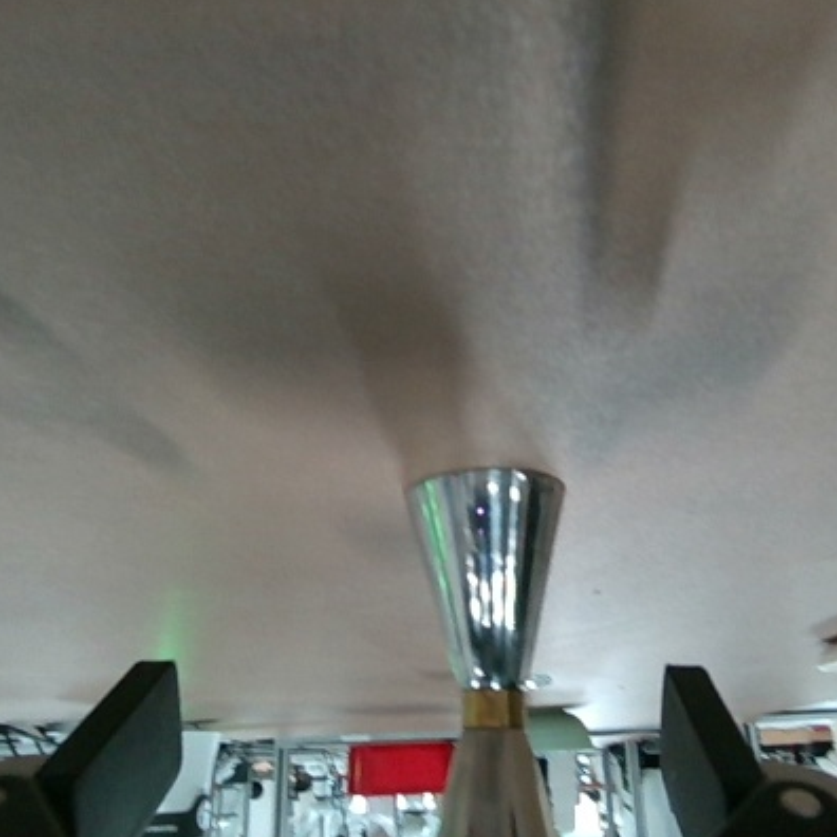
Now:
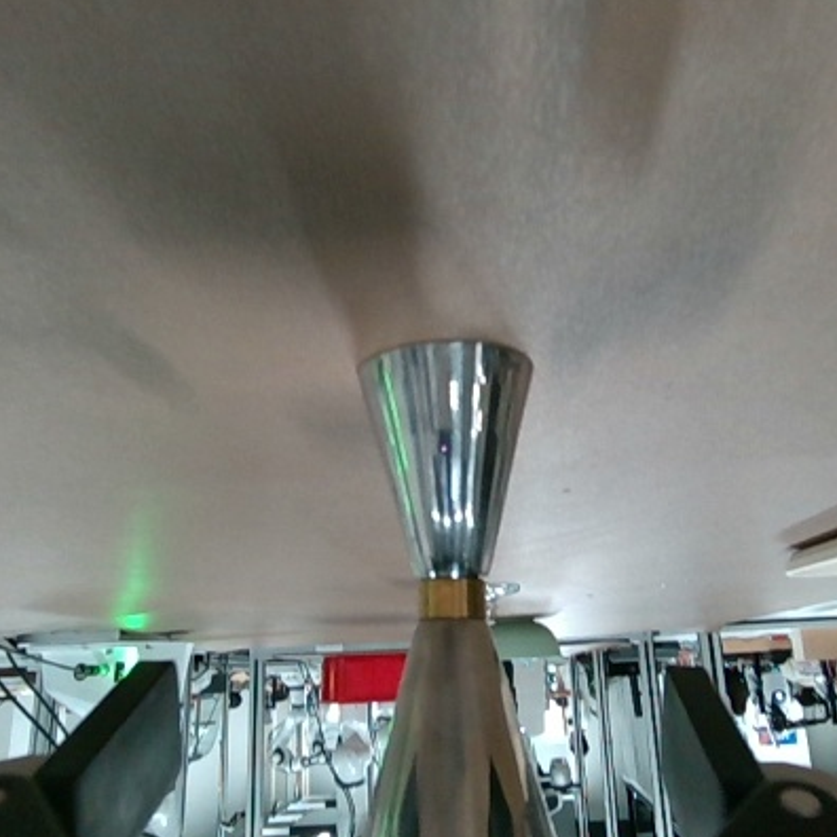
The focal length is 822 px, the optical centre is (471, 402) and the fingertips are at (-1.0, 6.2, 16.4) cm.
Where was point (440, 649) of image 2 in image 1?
[483, 758]
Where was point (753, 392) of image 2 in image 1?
[773, 505]
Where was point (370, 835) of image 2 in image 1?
out of view
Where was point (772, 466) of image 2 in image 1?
[797, 568]
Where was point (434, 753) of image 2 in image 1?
out of view
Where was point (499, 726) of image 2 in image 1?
[538, 832]
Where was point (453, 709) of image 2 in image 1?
[495, 815]
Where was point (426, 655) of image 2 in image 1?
[470, 764]
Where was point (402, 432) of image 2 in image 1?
[447, 551]
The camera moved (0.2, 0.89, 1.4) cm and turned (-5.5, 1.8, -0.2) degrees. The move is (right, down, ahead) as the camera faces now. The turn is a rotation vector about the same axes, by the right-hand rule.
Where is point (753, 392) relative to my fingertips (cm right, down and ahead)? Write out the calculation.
Match in image 1: (773, 505)
Lens distortion: small
With the camera's turn undone = (773, 505) rotated by (5.5, -1.8, 0.2) degrees = (742, 426)
Shift in y = 426 - 392 = 34 px
Pixels from centre = 426 - 402 = 24 px
Depth = (focal length × move down - pixels from centre × move ahead) / shift = (822 × 0.89 - 24 × 1.4) / 34 = (731.58 - 33.6) / 34 = 697.98 / 34 = 20.5 cm
Right of the camera = (x - centre x) × depth / focal length = (753 - 471) × 20.5 / 822 = 7.0 cm
Down from the camera = (y - centre y) × depth / focal length = (392 - 402) × 20.5 / 822 = -0.2 cm
From the fingertips = (right, down, depth) - fingertips = (7.0, -0.2, 20.5) - (-1.0, 6.2, 16.4) = (8.0, -6.4, 4.1) cm
Would closing now pinch that exact spot? no
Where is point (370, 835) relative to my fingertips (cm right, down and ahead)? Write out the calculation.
Match in image 1: out of view, so can't triangulate
Depth by eye ≈ 15.0 cm
Right of the camera = (x - centre x) × depth / focal length = (370 - 471) × 15.0 / 822 = -1.8 cm
Down from the camera = (y - centre y) × depth / focal length = (835 - 402) × 15.0 / 822 = 7.9 cm
From the fingertips = (right, down, depth) - fingertips = (-1.8, 7.9, 15.0) - (-1.0, 6.2, 16.4) = (-0.8, 1.7, -1.4) cm
Would closing now pinch that exact spot? maybe
